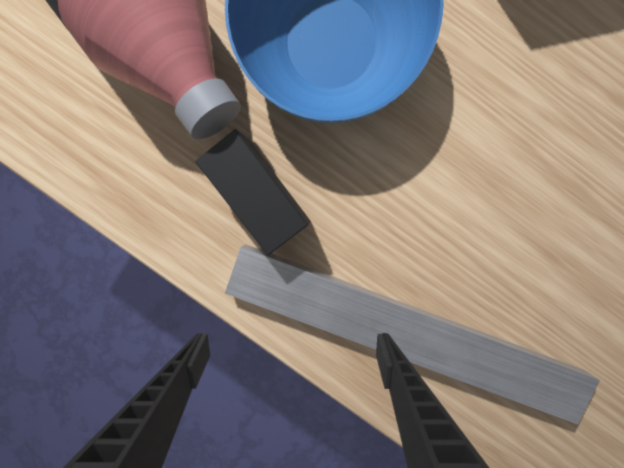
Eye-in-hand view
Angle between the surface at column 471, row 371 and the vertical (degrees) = 90 deg
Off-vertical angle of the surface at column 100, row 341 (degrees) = 90 deg
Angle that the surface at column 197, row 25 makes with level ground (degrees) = 69 deg
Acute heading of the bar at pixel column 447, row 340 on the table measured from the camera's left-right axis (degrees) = 20 deg
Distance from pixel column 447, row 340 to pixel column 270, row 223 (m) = 0.126 metres
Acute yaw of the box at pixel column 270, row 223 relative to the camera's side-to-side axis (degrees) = 53 deg
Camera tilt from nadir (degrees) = 6 deg
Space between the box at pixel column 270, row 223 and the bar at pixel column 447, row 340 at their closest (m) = 0.005 metres
